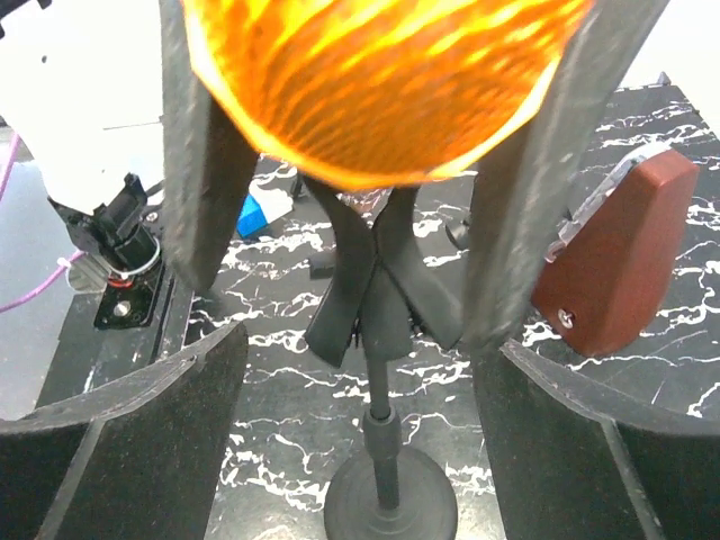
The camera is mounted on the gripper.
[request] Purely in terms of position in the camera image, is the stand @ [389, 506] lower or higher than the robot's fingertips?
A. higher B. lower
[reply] B
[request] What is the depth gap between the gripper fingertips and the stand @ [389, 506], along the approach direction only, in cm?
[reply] 1.0cm
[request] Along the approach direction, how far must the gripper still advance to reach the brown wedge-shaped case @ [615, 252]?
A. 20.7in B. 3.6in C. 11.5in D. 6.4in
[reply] D
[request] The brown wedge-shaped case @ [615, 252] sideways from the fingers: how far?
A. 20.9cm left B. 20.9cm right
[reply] B
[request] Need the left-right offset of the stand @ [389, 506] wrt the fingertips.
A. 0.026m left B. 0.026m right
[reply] B
